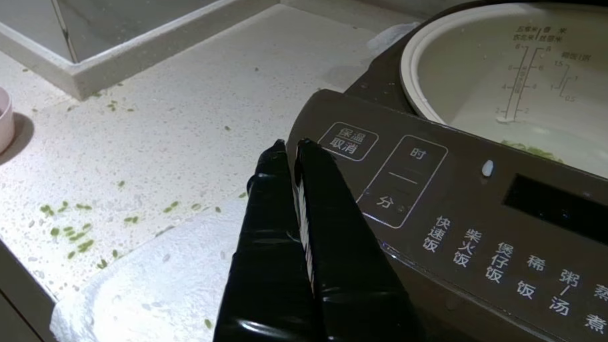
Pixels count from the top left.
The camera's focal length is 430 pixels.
Operator: Point x=67, y=20 vs point x=411, y=270: is the first one farther from the camera? Write 1 for yes and 0 for no.
Robot: 1
Operator: Point x=371, y=89 vs point x=374, y=32: is the first one farther from the camera? Write 1 for yes and 0 for no.
Robot: 0
Operator: Point x=131, y=119 vs point x=523, y=254: is the first one farther from the camera? Write 1 for yes and 0 for no.
Robot: 1
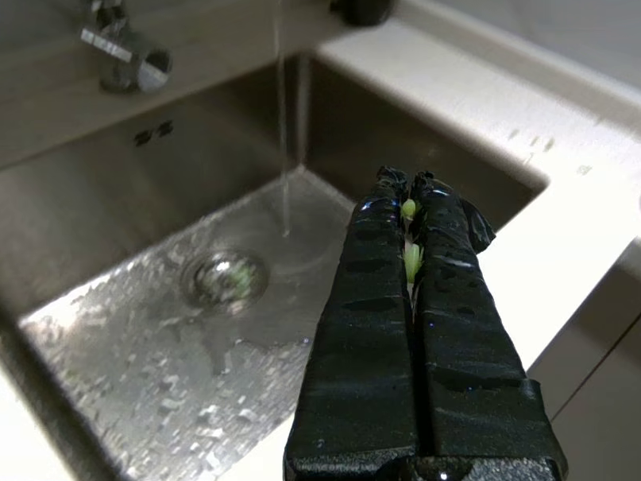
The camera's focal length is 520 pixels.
Operator: Point x=548, y=283 vs point x=114, y=352: is the first one farther from the camera? Write 1 for yes and 0 for no.
Robot: 0
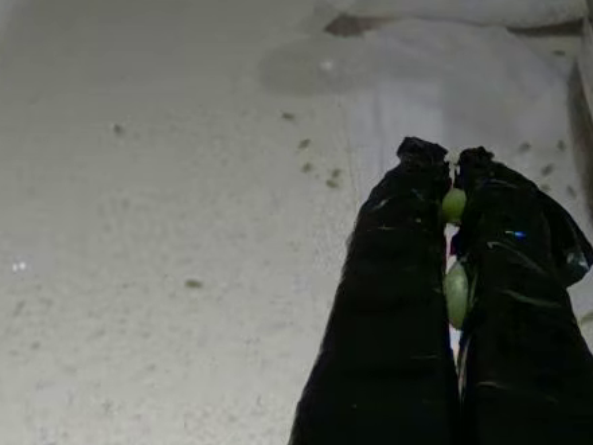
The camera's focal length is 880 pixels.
Operator: Point x=149, y=92 vs point x=94, y=324: is the first one farther from the camera? Write 1 for yes and 0 for no.
Robot: 1
